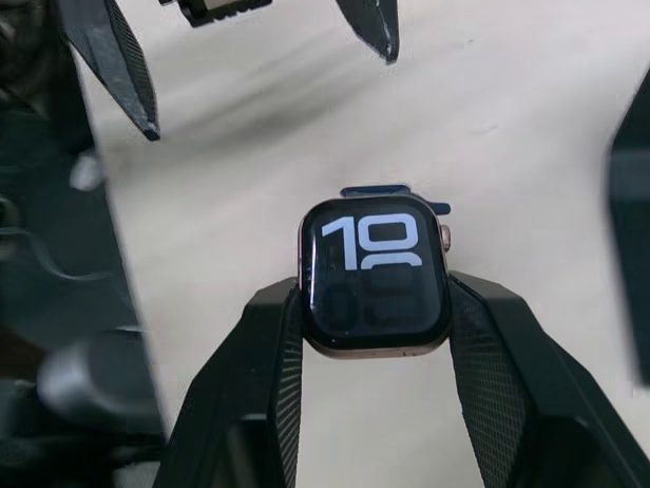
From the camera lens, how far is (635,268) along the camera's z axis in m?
0.180

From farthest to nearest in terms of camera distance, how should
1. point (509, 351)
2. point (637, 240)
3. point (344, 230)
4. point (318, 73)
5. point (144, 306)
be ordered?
point (318, 73) → point (144, 306) → point (637, 240) → point (344, 230) → point (509, 351)

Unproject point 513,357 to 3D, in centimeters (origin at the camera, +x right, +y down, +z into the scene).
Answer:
(2.9, 1.8, 6.3)

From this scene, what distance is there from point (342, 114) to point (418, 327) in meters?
0.218

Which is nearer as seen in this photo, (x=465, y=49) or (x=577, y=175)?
(x=577, y=175)

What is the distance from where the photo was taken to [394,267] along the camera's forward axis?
94mm

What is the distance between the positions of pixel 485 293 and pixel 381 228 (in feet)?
0.092

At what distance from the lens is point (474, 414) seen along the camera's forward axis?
3.27 inches

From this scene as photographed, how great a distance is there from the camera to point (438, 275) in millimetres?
93

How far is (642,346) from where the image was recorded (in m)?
0.165

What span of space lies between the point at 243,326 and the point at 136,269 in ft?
0.693

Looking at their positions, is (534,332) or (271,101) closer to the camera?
(534,332)

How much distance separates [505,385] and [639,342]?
0.146 meters

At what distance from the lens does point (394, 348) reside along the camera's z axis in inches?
3.44

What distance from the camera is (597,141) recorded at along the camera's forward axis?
0.221 meters

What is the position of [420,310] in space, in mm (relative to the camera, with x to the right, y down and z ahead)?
(21, 14, 89)

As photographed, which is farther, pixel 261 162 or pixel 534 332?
pixel 261 162

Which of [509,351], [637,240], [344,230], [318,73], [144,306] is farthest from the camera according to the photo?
[318,73]

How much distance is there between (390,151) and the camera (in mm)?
254

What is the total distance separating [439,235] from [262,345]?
52 mm

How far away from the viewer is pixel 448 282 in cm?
9.7

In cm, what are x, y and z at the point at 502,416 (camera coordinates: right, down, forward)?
(2.9, 2.8, 6.6)

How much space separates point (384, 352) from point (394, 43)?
0.284 ft
